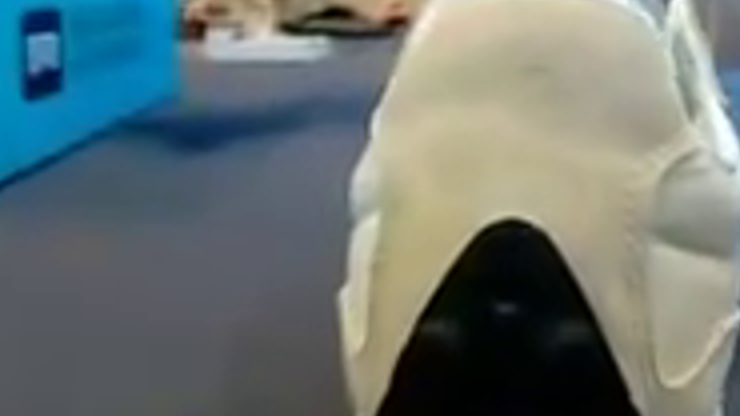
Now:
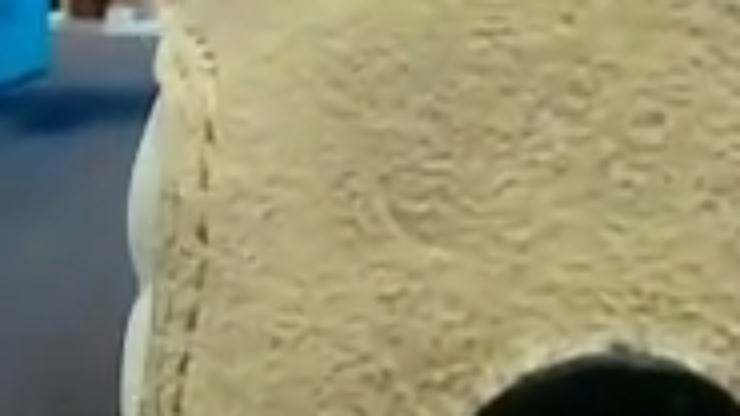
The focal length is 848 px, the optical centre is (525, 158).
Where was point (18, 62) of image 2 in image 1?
[152, 89]
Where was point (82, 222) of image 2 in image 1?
[248, 219]
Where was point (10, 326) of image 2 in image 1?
[216, 292]
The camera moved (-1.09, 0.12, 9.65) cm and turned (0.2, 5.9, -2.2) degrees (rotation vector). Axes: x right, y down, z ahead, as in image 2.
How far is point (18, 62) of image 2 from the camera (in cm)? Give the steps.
In image 1: (152, 89)
Lens distortion: too large to triangulate
Depth by eye: about 54.2 cm
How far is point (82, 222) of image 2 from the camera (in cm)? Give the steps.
In image 1: (248, 219)
Lens distortion: too large to triangulate
Depth by eye: about 28.9 cm
